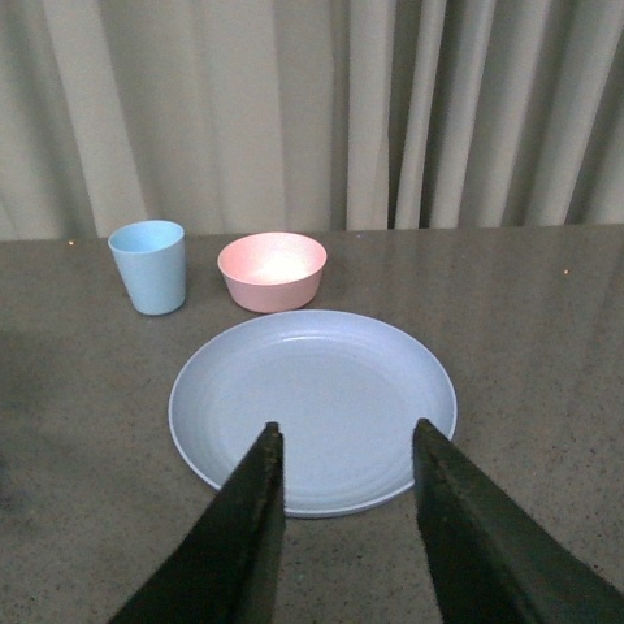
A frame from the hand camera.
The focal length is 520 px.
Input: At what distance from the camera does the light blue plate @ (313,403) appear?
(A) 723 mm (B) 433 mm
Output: B
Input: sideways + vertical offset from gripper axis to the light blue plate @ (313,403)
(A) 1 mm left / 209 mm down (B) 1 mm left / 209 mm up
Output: A
